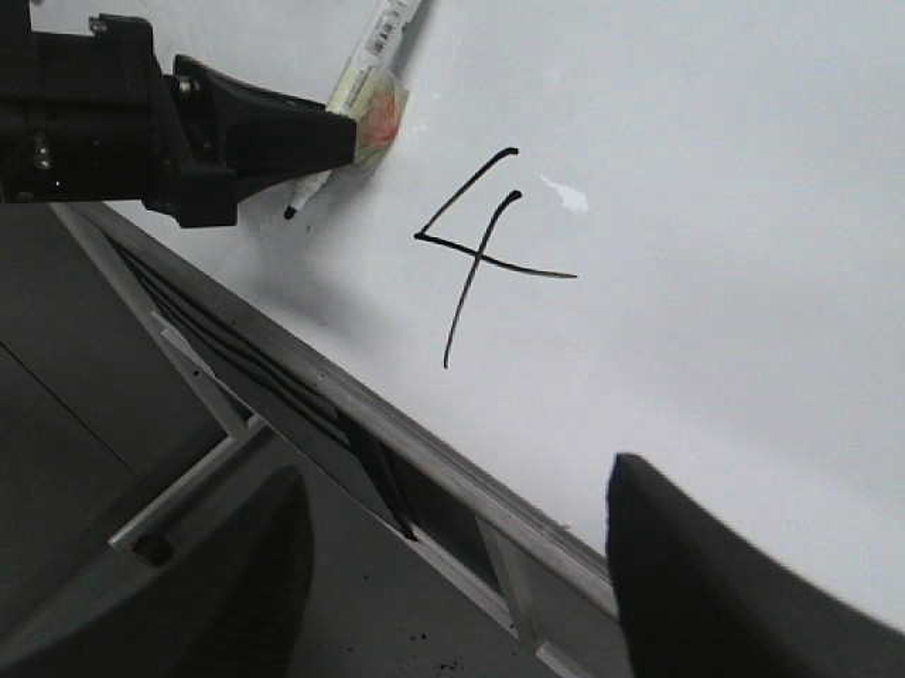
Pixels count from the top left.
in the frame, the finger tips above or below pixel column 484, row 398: Below.
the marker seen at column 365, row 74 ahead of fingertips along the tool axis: 26.2 centimetres.
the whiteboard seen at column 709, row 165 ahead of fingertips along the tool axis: 14.8 centimetres.
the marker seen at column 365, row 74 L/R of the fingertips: Left.
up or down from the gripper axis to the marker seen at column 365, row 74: Up.
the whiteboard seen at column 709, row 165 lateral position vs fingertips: 9.0 centimetres right.
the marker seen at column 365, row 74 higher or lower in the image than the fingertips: Higher.
